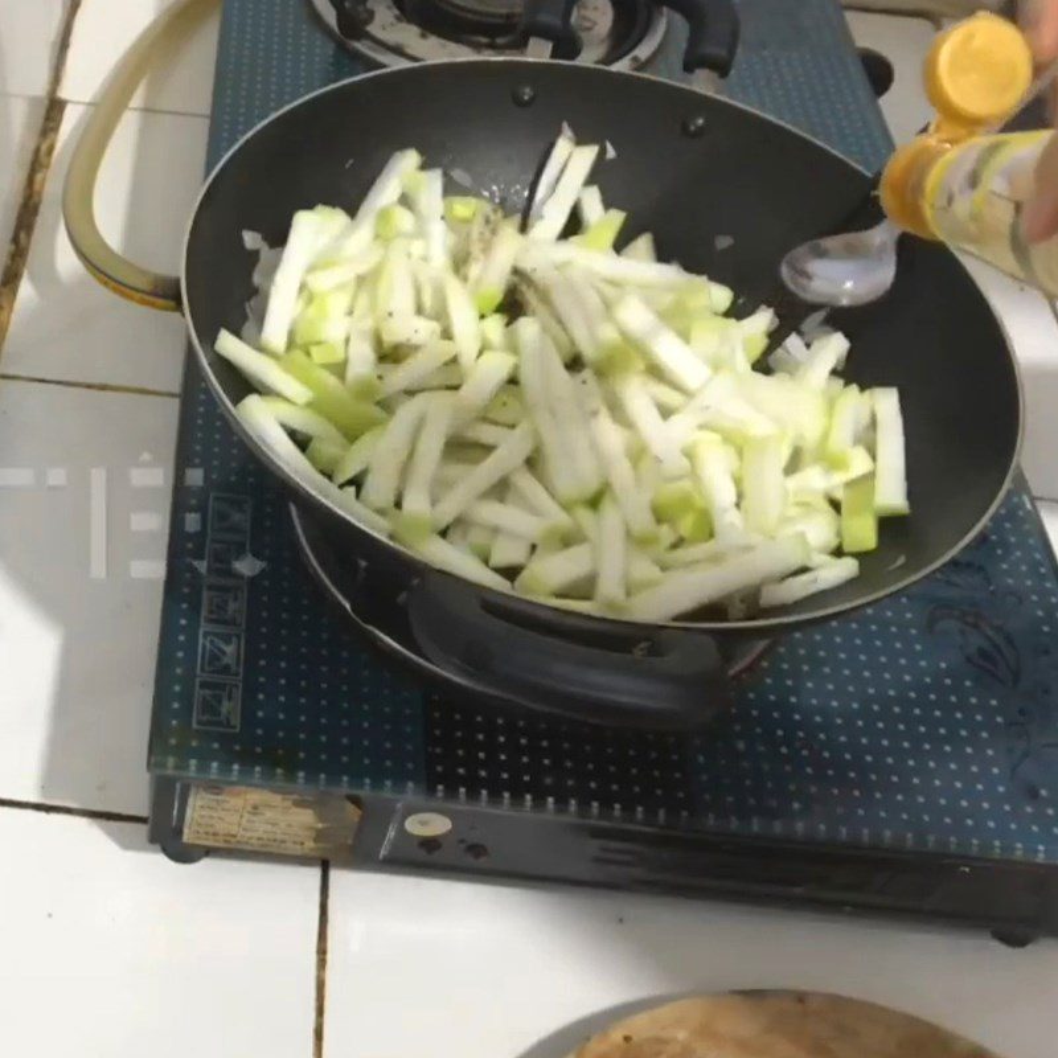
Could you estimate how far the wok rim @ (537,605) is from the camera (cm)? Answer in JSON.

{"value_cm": 72}

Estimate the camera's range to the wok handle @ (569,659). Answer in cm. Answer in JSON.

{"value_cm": 71}

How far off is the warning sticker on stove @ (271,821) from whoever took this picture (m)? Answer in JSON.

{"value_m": 0.82}

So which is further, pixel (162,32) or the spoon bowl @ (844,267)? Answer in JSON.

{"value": "pixel (162,32)"}

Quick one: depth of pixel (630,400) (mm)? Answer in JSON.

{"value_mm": 854}

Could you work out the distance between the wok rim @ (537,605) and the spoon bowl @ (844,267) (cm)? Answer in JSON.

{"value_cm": 26}

